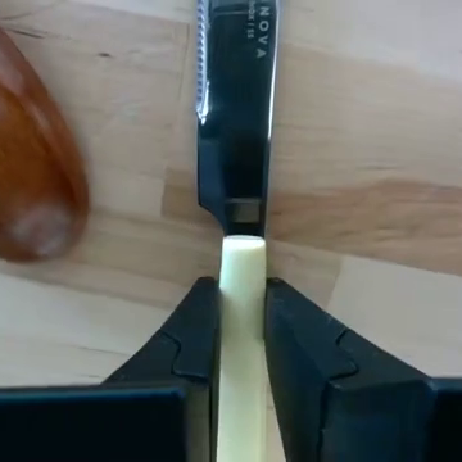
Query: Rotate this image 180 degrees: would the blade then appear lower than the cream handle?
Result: yes
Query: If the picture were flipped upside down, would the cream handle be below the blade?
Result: no
